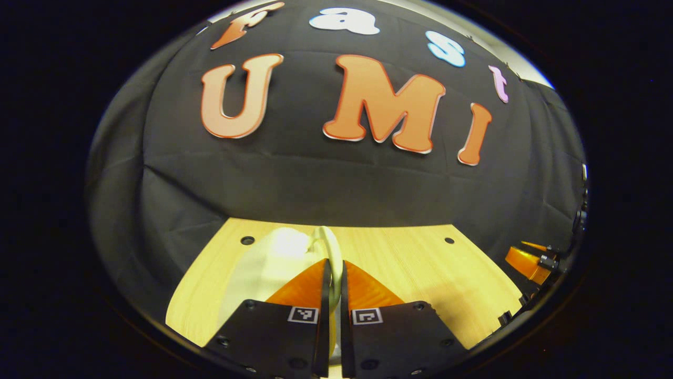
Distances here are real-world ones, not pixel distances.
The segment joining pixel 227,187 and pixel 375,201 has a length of 59 centimeters.
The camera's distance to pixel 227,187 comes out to 55 centimeters.
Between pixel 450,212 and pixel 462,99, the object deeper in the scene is pixel 450,212.
